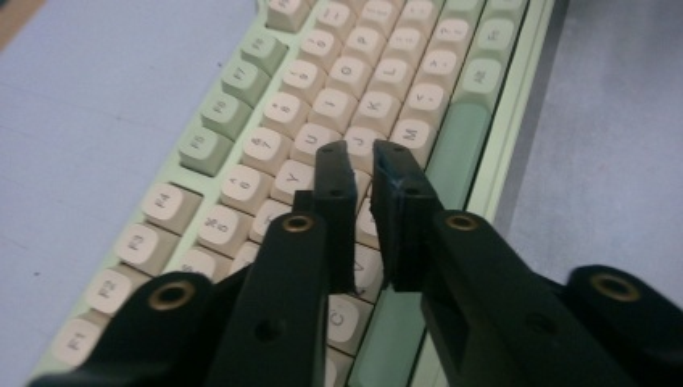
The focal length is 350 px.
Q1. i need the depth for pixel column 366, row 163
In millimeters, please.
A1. approx. 139 millimeters

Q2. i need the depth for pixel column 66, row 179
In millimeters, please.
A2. approx. 209 millimeters

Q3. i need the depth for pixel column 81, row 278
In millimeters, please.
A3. approx. 179 millimeters

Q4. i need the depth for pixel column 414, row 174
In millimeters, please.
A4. approx. 91 millimeters

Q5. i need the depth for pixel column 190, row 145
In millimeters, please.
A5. approx. 148 millimeters

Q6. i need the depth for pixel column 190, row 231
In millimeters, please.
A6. approx. 142 millimeters

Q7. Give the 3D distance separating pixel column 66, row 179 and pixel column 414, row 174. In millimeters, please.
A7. approx. 219 millimeters

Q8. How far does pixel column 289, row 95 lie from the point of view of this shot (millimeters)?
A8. approx. 154 millimeters

